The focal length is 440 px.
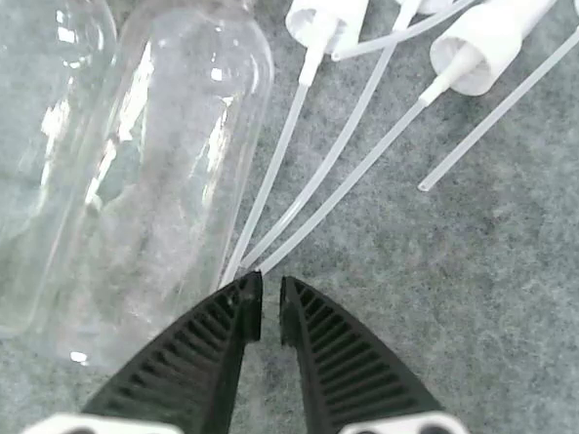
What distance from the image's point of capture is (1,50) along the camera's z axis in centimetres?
14.0

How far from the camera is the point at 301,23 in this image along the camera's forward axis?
5.51 inches

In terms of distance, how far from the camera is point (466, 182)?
144 mm

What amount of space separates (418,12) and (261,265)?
9.9cm

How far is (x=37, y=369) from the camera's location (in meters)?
0.132

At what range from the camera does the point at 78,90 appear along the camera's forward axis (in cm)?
14.0

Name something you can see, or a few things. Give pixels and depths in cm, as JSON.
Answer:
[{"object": "dip tubes", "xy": [314, 187], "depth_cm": 14.1}]

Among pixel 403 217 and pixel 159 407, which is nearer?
pixel 159 407

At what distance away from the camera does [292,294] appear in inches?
4.64

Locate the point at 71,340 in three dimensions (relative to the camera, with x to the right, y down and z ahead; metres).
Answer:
(-0.064, 0.037, 0.133)

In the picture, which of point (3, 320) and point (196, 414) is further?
point (3, 320)

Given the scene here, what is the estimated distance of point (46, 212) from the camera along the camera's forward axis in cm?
13.6

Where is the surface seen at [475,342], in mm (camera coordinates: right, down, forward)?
(59, 40, 139)

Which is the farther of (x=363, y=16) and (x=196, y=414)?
(x=363, y=16)

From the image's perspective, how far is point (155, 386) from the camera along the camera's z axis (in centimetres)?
8.7

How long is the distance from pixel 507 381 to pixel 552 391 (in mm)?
15

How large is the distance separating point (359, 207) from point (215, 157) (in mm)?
49

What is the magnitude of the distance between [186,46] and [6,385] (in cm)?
11.6
